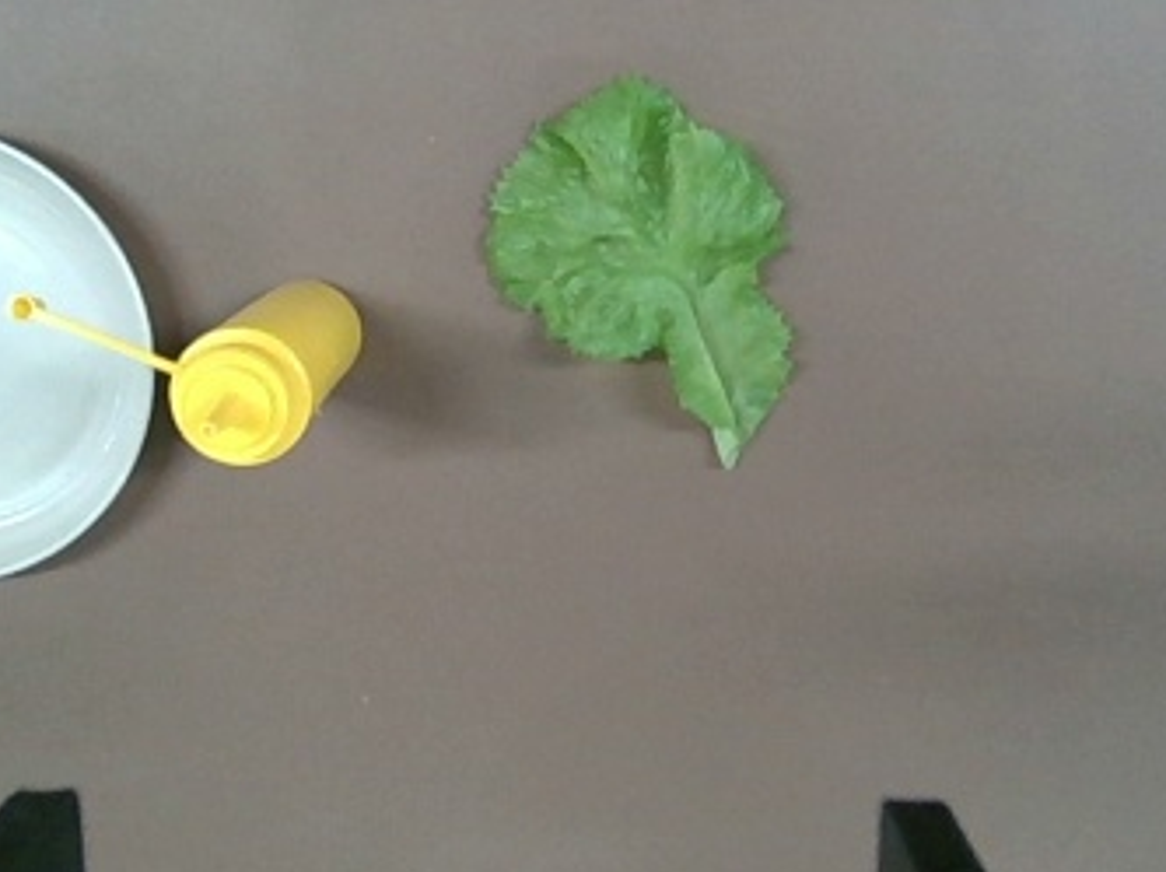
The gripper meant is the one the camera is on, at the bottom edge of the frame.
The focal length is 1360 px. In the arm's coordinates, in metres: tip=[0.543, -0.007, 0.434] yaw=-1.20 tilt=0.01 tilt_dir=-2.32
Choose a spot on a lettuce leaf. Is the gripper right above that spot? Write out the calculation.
Lettuce leaf: pixel (632, 218)
Spot straight below the gripper: (543, 350)
Error right in the image: about 0.038 m
Error up in the image: about 0.057 m
Image right, in the arm's axes = (cos(yaw), sin(yaw)) = (cos(-1.20), sin(-1.20)) = (0.362, -0.932)
Image up, in the arm's axes = (-sin(yaw), cos(yaw)) = (0.932, 0.362)
Move = error right * image right + error up * image up = 0.038 * (0.362, -0.932) + 0.057 * (0.932, 0.362) = (0.067, -0.015) m
Target = tip + move = (0.543, -0.007) + (0.067, -0.015) = (0.610, -0.022) m
Distance to move = sqrt(0.067^2 + (-0.015)^2) = 0.069 m
Lined up (within 0.02 m)? 0.069 >= 0.02, so no
